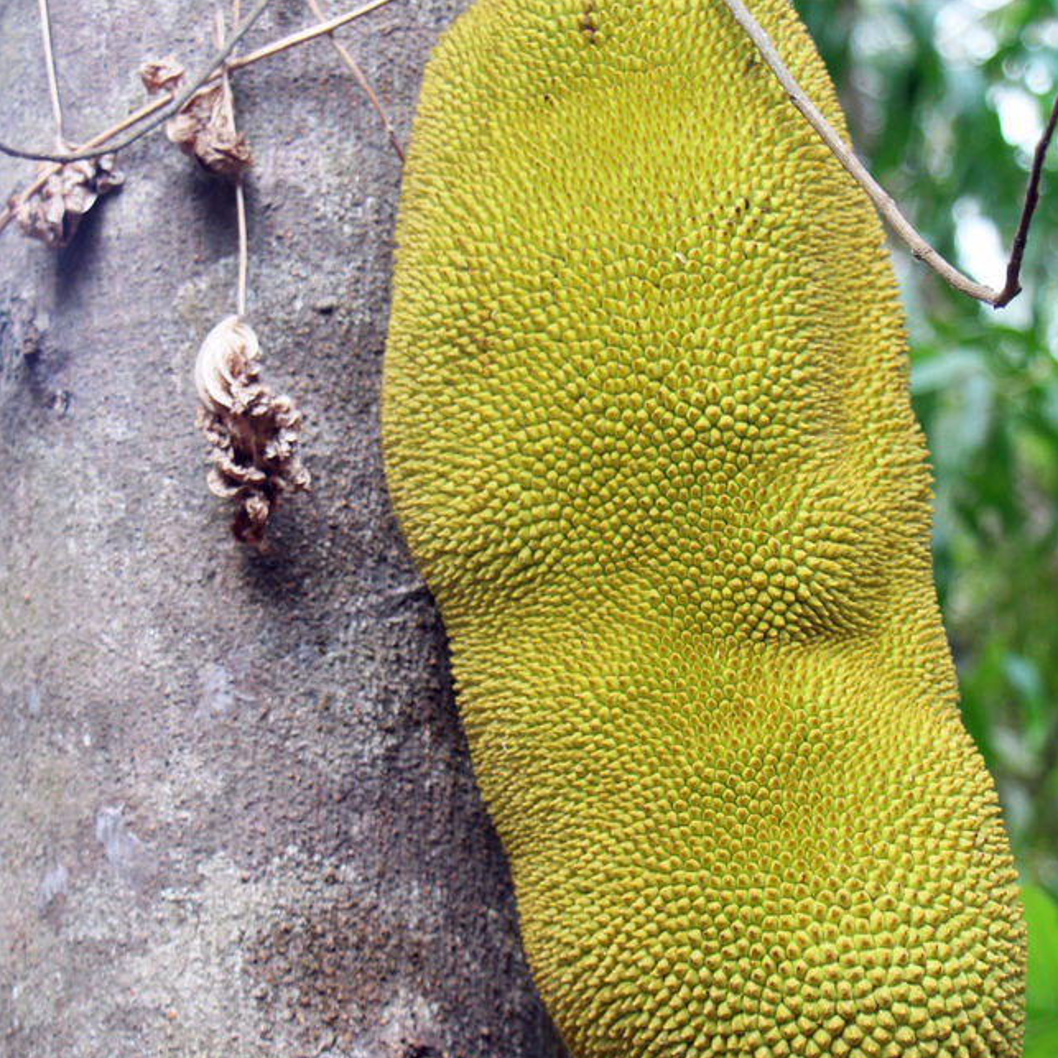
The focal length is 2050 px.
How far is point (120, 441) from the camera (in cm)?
78.7
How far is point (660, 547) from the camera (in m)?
0.733
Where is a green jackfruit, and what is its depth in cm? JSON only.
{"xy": [698, 583], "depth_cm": 73.0}
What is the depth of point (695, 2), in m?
0.792
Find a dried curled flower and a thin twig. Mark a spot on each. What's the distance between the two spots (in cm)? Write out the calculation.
Dried curled flower: pixel (245, 430), depth ≈ 74.5 cm
Thin twig: pixel (736, 5), depth ≈ 76.8 cm
Difference in the image plane ≈ 24.0 cm
Depth difference = 76.8 − 74.5 = 2.3 cm
Straight-line distance = √(difference in the image plane² + depth difference²) = √(24.0² + 2.3²) = 24.1 cm
